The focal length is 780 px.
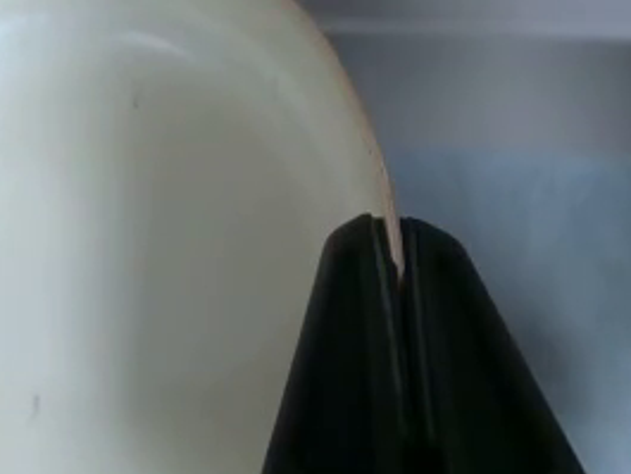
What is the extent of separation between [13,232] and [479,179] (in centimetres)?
69.0

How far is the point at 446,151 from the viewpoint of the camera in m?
0.835

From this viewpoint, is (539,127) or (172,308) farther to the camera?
(539,127)

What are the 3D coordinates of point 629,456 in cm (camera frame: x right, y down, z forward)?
(31.8, 22.2, 77.5)

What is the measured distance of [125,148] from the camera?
170 mm

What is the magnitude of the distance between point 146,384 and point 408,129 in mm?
627

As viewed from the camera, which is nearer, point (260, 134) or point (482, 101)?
point (260, 134)

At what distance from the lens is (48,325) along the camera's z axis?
173 millimetres

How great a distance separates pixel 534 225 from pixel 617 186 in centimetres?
9.0

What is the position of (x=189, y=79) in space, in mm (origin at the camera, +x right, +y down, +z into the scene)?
(-26, -32, 164)

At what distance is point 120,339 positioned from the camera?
0.170 meters

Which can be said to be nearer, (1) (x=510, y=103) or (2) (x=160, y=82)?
(2) (x=160, y=82)

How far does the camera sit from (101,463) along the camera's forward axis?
0.169 metres

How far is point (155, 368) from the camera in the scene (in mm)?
168

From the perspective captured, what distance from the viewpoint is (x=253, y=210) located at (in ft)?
0.528

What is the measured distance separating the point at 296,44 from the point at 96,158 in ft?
0.181

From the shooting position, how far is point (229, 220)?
0.535ft

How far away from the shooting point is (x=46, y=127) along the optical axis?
0.174 m

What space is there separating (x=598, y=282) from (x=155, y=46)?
0.703 m

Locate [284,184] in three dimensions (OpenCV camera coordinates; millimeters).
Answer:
(-6, -10, 158)

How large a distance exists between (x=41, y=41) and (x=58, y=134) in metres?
0.020
